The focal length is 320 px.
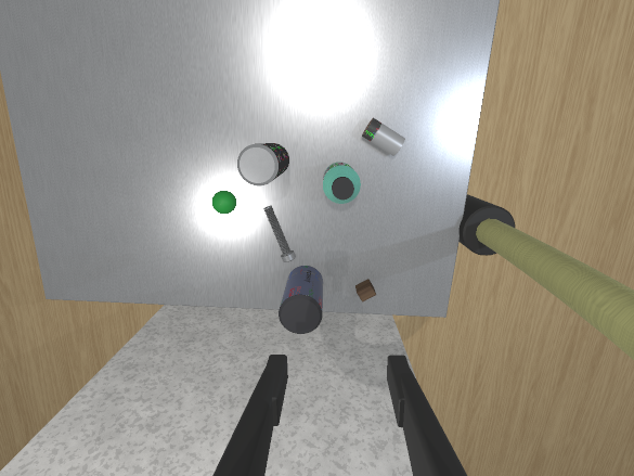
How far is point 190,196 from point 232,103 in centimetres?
17.3

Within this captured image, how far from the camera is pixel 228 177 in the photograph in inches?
21.30

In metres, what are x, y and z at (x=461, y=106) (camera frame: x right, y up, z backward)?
(0.233, 0.212, -0.495)

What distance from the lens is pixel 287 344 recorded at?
92.7cm

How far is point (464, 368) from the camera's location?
1412mm

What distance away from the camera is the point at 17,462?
58.7cm

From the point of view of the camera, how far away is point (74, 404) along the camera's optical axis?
707mm

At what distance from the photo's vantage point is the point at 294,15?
1.526ft

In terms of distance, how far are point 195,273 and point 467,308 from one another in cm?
115.0

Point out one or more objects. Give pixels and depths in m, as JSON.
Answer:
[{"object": "battery", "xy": [384, 137], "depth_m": 0.482}, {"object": "bolt", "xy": [280, 235], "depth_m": 0.551}, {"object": "bottle", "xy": [340, 182], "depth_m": 0.418}, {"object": "ball", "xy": [223, 202], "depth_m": 0.514}, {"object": "can", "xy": [262, 163], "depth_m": 0.401}, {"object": "block", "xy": [365, 290], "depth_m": 0.563}]

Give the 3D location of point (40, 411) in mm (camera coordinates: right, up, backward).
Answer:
(-1277, -800, -1542)

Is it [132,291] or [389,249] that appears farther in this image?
[132,291]

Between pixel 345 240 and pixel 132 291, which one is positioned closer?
pixel 345 240

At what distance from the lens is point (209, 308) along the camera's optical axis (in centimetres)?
109.9

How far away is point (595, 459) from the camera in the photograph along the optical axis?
154.7cm

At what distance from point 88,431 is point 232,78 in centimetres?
71.8

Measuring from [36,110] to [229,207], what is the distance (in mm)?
346
